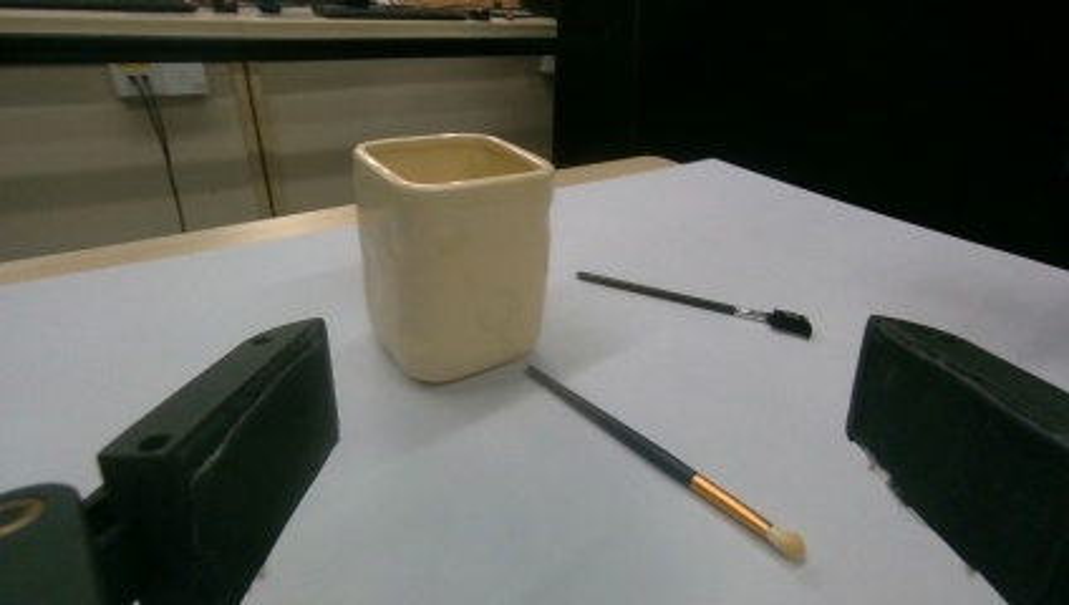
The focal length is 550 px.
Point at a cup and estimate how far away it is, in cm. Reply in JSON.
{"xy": [450, 190], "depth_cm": 23.1}
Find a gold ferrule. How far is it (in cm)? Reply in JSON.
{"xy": [714, 495], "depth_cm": 23.2}
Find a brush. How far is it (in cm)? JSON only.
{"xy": [785, 540], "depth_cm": 21.1}
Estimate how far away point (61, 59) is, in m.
0.83
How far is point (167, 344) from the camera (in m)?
0.30
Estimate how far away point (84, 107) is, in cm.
108.6
